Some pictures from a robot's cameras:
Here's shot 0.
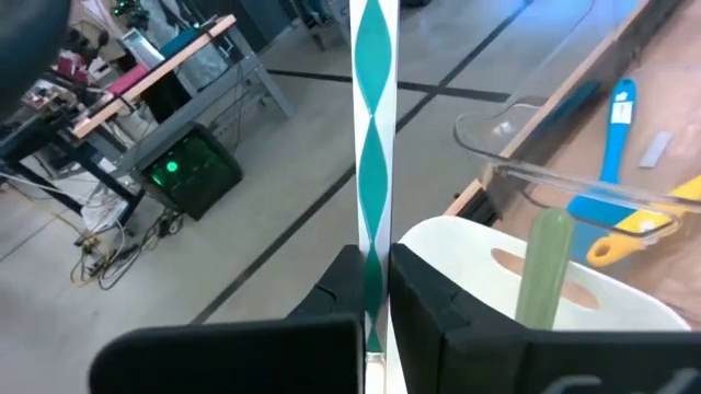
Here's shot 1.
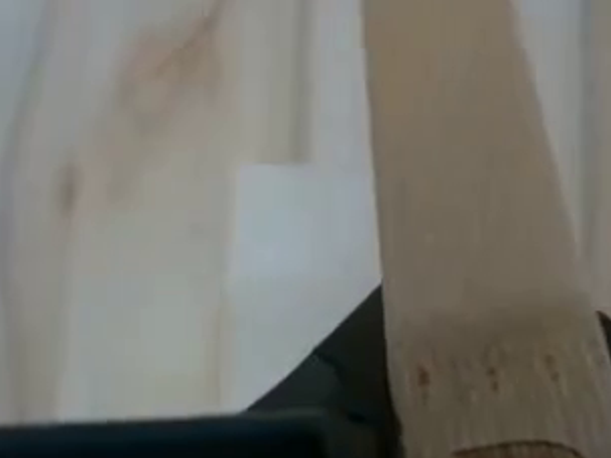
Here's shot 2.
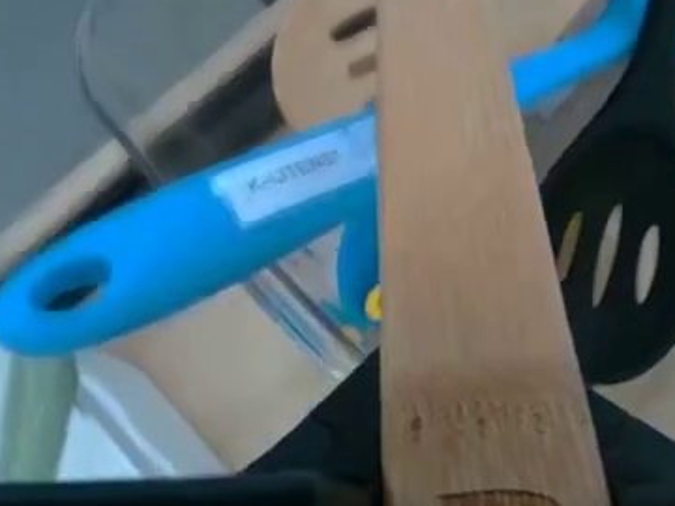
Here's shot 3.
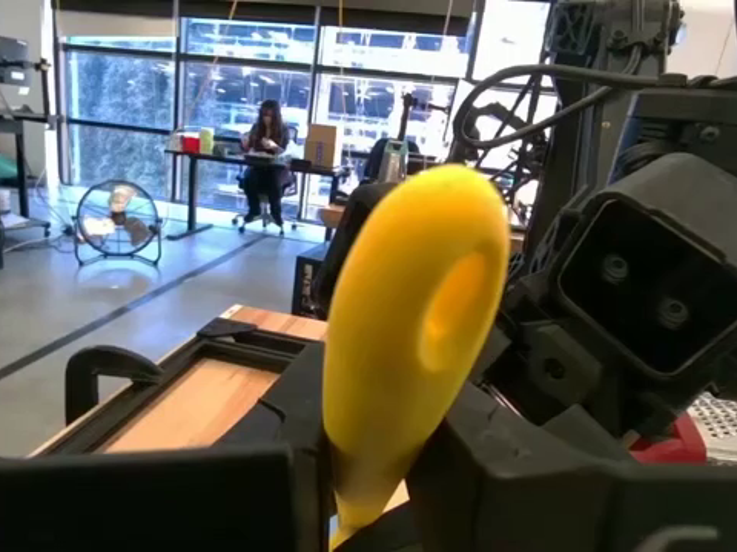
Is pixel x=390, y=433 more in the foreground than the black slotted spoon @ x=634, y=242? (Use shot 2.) yes
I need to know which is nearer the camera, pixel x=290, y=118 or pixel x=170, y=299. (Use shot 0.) pixel x=170, y=299
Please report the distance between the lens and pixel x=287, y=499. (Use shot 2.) 0.04 meters
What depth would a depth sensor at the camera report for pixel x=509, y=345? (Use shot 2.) 0.07 meters
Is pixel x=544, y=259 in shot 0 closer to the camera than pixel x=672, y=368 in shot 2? yes
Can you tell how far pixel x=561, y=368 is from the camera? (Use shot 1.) 0.07 meters
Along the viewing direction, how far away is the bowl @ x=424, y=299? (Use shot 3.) 0.06 meters
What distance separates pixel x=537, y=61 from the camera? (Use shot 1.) 0.17 meters
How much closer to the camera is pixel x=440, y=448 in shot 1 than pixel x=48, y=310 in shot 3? 2.52 meters
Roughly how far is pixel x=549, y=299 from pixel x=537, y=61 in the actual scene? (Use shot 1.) 0.12 meters
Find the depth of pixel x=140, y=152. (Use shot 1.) 0.18 meters
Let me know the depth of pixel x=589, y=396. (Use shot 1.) 0.06 meters
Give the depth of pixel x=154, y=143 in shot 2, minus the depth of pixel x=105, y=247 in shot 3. -3.22 meters
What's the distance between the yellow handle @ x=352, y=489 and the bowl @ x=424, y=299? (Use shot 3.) 0.04 meters
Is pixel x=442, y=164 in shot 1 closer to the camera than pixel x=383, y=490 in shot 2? no
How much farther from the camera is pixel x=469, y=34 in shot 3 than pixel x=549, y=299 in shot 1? 3.95 meters
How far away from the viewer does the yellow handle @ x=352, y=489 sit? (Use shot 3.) 0.08 meters
